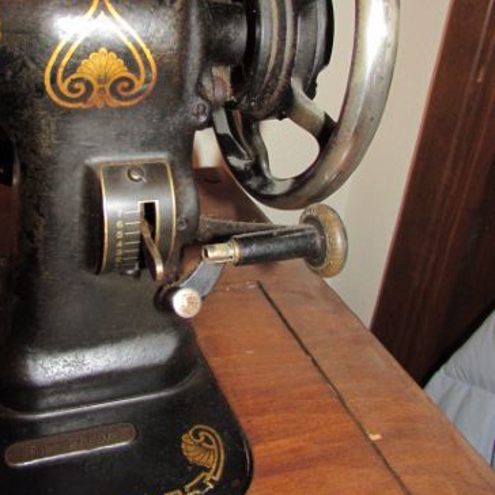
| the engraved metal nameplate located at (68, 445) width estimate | 0.01 meters. |
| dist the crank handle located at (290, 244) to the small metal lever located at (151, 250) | 0.05 meters. |
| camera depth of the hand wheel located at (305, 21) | 0.29 meters. |
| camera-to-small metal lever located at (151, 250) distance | 0.29 meters. |
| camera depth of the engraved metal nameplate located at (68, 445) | 0.31 meters. |
